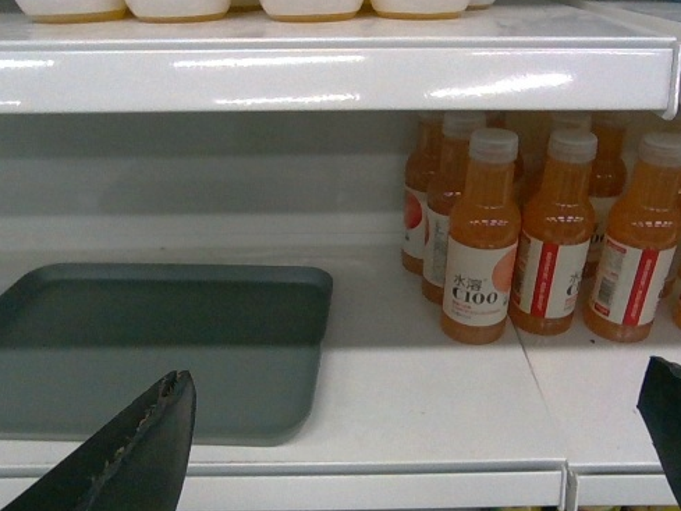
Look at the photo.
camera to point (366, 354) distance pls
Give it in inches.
20

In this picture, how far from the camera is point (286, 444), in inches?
17

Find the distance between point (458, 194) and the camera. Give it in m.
0.54

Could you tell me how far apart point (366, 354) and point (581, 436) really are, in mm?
192

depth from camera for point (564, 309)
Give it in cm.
52

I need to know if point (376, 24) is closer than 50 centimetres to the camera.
Yes.

